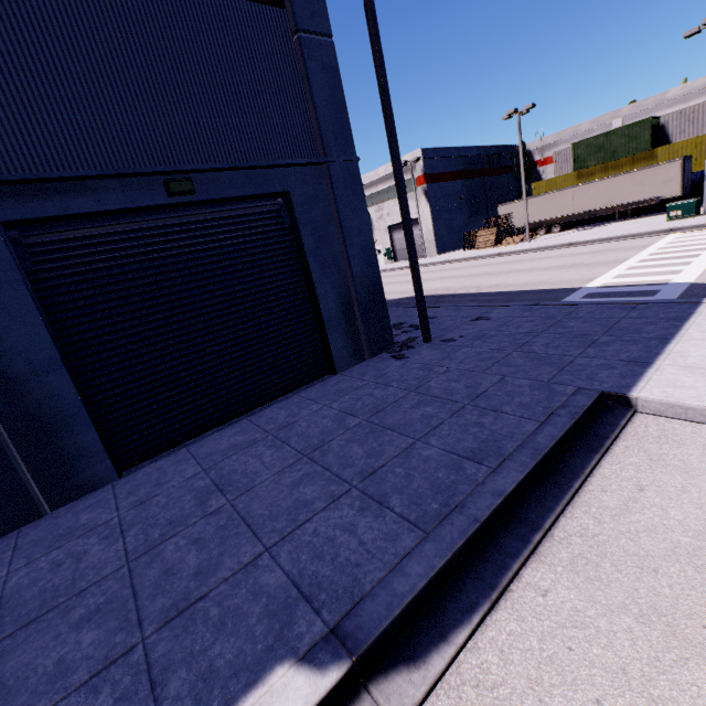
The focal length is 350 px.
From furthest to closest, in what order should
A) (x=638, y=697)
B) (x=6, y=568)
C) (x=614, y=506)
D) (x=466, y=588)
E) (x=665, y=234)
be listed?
(x=665, y=234), (x=6, y=568), (x=614, y=506), (x=466, y=588), (x=638, y=697)

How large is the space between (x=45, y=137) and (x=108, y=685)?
7.02 metres

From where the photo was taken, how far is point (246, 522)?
4387 mm

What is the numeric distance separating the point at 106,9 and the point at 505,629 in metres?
9.75

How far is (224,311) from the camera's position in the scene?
7555 millimetres

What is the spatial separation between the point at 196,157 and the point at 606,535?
834 cm

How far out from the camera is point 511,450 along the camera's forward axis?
4543 mm

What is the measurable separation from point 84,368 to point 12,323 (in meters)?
1.20

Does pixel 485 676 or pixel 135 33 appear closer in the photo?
pixel 485 676

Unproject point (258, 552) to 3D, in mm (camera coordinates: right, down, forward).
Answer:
(-1036, 2187, 3877)

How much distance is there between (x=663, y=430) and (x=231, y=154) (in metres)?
8.53

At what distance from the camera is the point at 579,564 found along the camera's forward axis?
322 cm

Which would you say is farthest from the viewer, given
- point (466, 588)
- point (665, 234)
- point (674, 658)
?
point (665, 234)

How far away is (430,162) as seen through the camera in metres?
37.7

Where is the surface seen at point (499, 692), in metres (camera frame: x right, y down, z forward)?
(1.03, 2.39, 2.49)

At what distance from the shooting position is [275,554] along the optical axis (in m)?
3.79

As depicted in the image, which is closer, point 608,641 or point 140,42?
point 608,641

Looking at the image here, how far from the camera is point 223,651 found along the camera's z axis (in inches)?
115

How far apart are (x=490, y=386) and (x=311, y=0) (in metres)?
8.90

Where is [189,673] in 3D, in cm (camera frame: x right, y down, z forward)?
(-131, 257, 283)

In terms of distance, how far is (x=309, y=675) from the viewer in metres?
2.60

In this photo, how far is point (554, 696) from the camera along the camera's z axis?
2402 millimetres

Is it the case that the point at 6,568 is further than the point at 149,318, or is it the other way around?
the point at 149,318
